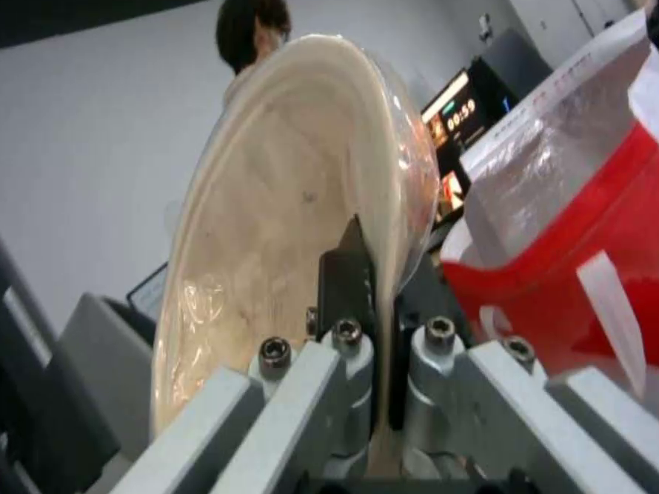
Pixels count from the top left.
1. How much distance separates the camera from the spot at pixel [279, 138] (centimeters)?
17.1 cm
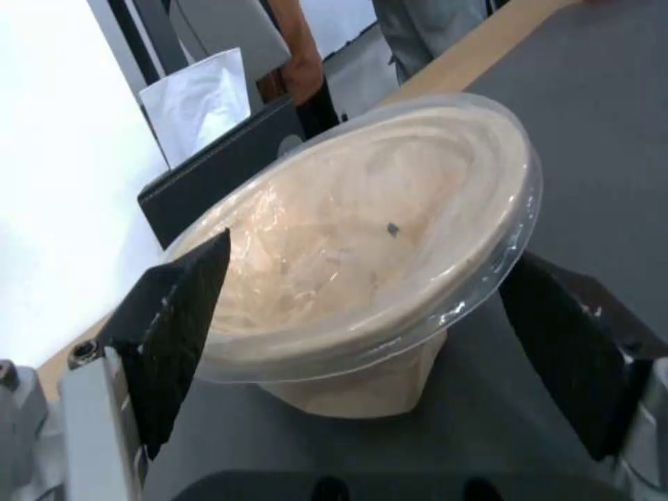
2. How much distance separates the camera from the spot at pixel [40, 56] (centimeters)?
42.9 cm
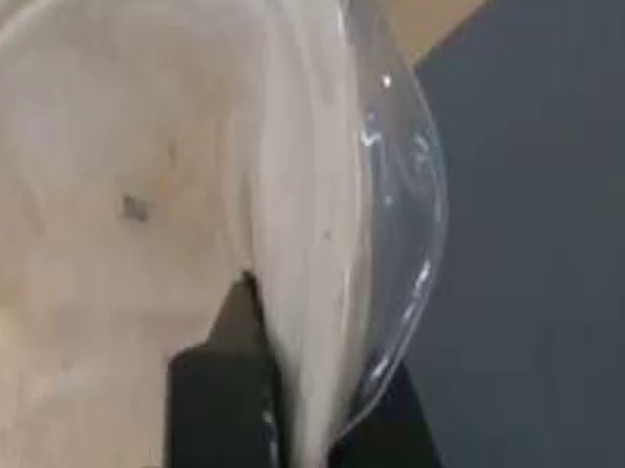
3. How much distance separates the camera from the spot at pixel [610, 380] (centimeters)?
20.9 cm
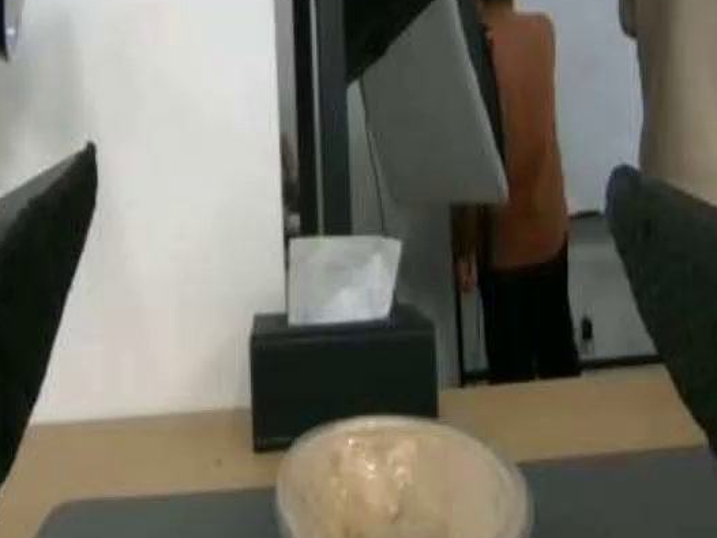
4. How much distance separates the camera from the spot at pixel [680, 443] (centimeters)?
74.1 cm
